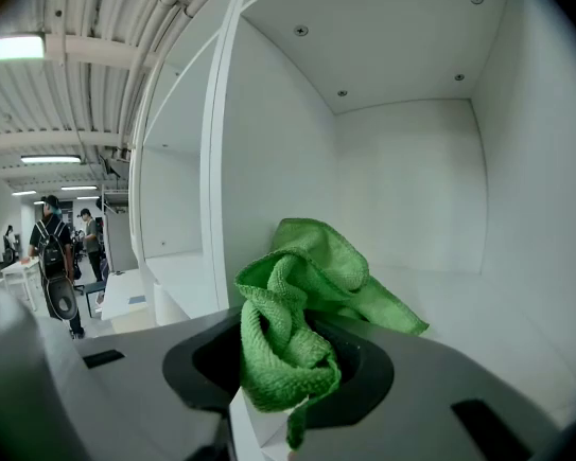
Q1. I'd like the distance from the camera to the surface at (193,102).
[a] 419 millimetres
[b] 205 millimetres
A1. b

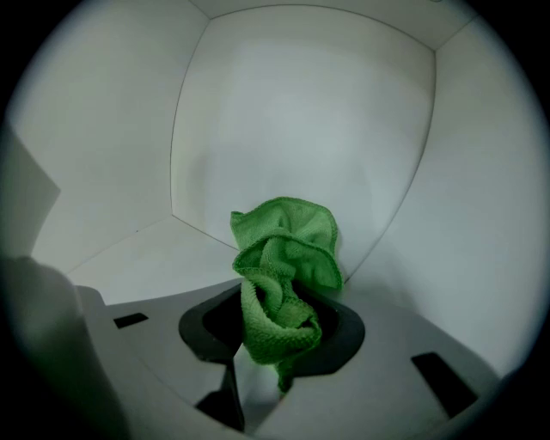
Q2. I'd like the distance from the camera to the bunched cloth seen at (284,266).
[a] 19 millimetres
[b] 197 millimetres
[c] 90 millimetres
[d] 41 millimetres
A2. c

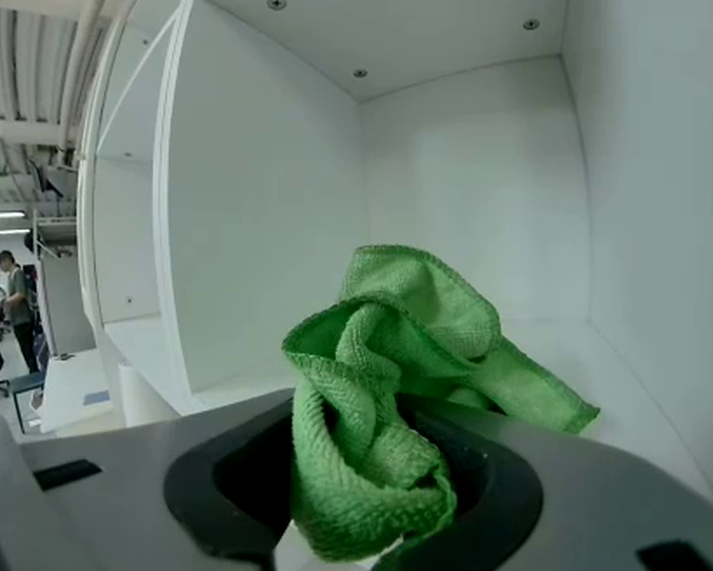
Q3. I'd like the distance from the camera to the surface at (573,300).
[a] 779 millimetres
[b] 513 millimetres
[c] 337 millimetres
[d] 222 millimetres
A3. d

